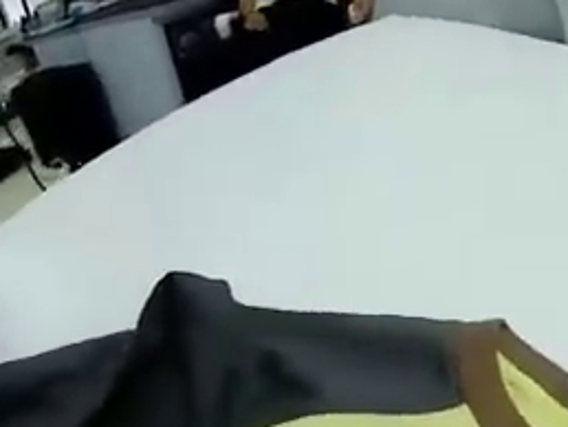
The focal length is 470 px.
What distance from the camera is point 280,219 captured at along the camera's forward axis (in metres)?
0.306

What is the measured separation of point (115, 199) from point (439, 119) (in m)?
0.293

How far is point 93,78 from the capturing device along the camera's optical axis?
82.56 inches

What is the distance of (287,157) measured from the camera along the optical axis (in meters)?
0.378

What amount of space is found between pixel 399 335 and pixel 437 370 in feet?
0.085

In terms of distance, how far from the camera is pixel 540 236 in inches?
10.34

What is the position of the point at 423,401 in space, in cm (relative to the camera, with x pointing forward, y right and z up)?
(17.4, 5.9, -7.4)

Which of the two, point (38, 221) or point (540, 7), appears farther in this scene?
point (540, 7)

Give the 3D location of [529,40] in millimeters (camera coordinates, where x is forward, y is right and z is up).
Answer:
(670, 411, 313)

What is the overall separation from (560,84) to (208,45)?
5.285 ft

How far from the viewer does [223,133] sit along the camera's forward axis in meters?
0.440

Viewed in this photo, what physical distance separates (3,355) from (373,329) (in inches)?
8.53

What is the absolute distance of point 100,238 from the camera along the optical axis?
32.3cm

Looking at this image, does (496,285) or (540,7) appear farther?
(540,7)

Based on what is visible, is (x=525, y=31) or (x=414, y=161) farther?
(x=525, y=31)

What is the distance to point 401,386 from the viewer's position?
0.592ft

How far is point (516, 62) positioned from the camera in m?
0.561

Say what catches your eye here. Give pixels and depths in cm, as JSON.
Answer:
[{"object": "white table", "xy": [421, 152], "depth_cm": 36.1}]
